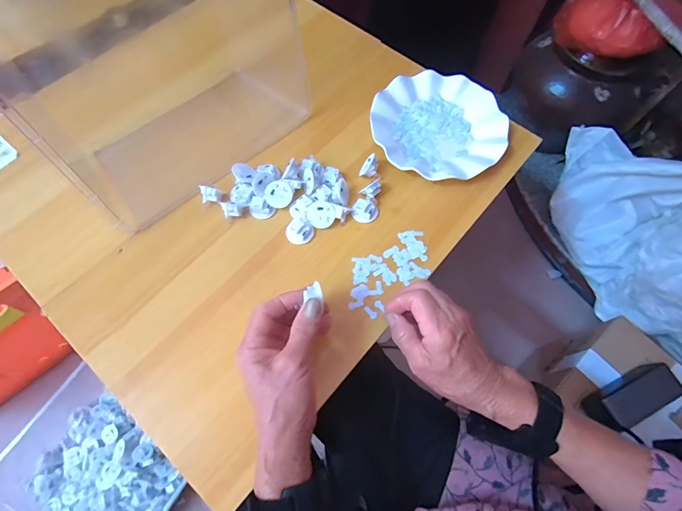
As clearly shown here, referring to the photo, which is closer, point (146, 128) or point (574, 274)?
point (146, 128)

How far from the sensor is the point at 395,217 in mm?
480

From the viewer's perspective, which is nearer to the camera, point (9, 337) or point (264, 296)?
point (264, 296)

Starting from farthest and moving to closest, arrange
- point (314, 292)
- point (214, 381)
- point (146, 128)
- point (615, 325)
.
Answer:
point (615, 325)
point (146, 128)
point (214, 381)
point (314, 292)

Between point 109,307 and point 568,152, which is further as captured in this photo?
point 568,152

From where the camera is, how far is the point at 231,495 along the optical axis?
0.362 metres

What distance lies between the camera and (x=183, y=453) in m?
0.365

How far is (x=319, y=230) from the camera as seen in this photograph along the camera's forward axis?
0.466m

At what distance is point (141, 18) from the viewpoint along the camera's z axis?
0.451m

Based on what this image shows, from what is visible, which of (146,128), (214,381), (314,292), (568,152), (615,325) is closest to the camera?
(314,292)

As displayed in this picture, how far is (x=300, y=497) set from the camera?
29.6 cm

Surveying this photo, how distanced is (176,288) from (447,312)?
0.965 feet

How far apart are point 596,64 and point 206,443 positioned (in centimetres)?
107.0

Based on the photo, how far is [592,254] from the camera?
0.850m

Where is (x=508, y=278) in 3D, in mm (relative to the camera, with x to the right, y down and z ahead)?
(433, 58, 983)

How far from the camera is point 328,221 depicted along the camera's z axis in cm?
46.2

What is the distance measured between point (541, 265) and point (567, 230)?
0.474ft

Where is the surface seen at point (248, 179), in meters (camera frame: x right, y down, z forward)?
(-0.115, -0.095, 0.476)

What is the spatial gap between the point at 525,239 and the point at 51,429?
3.888 feet

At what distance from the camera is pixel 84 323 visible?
1.355 feet

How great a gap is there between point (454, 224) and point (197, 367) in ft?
1.118

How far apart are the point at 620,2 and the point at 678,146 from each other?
444 millimetres

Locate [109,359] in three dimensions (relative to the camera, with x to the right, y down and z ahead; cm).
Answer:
(-23.2, 10.4, 38.1)
